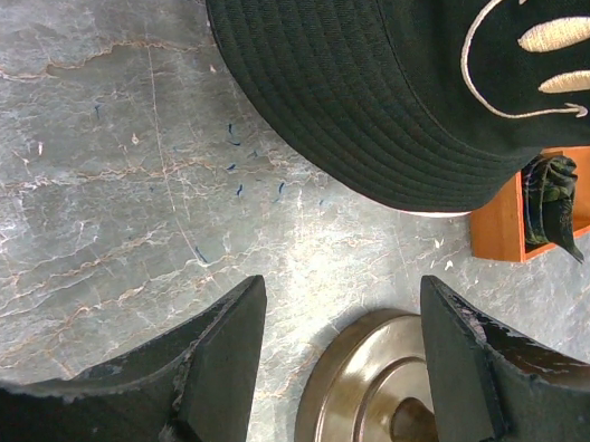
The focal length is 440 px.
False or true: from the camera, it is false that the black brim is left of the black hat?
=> False
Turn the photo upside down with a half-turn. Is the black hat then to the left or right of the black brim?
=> Left
